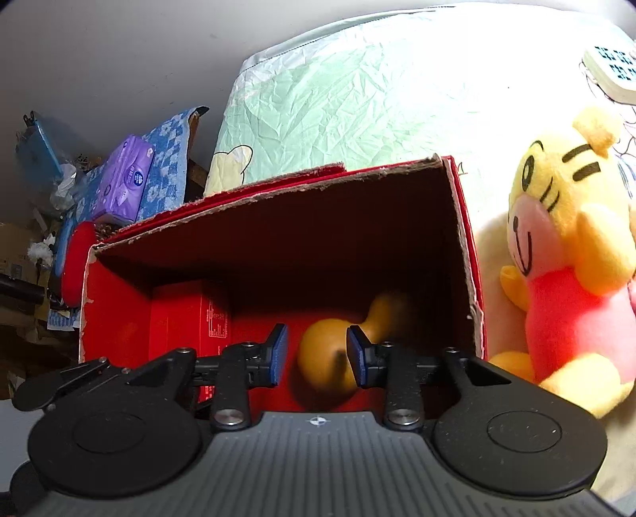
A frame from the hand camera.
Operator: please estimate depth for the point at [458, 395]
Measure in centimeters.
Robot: It's 6.3 centimetres away.
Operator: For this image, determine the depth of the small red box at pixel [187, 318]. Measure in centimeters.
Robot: Roughly 25.4 centimetres.
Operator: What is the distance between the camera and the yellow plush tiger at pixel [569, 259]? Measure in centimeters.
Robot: The yellow plush tiger at pixel [569, 259] sits about 11.0 centimetres away.
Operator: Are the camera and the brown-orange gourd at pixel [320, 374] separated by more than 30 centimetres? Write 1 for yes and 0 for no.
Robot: 0
